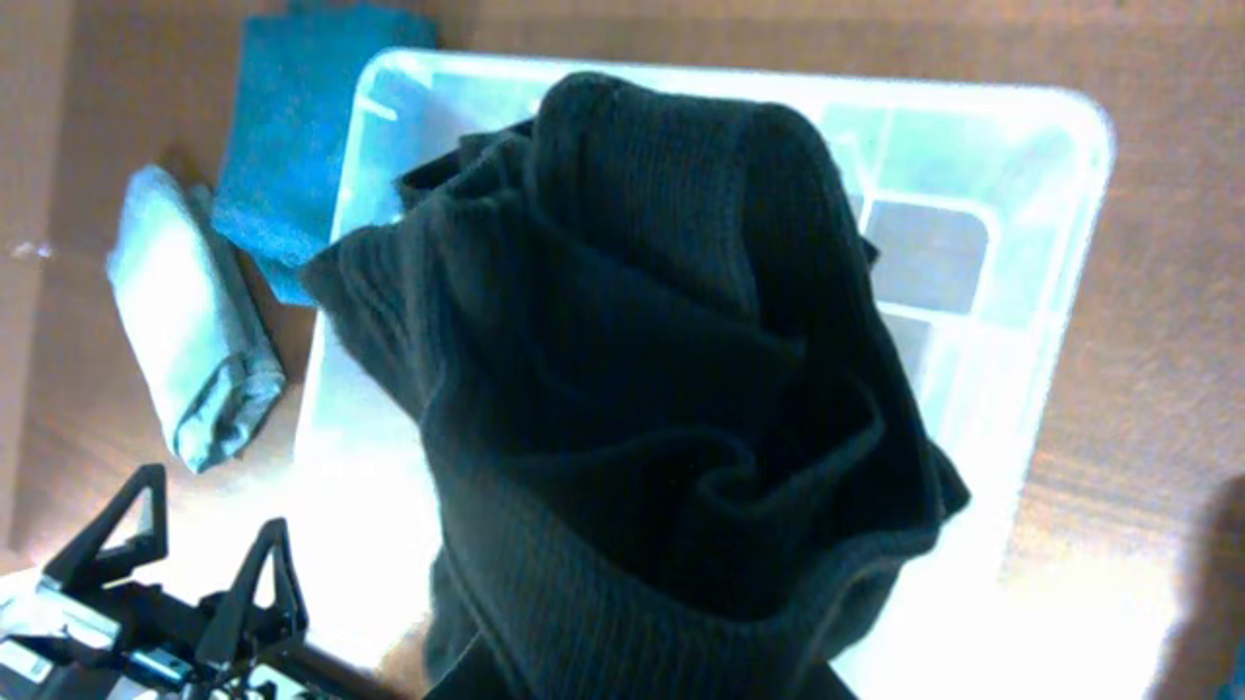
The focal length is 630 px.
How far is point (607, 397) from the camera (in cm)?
8.0
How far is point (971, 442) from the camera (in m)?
0.376
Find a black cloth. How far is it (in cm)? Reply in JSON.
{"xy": [607, 314], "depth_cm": 7.8}
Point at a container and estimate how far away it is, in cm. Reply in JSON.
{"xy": [975, 162], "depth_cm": 32.2}
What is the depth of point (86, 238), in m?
0.715
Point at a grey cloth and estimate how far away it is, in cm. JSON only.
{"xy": [214, 376], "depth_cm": 56.3}
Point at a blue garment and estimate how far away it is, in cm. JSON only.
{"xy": [308, 49], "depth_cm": 52.0}
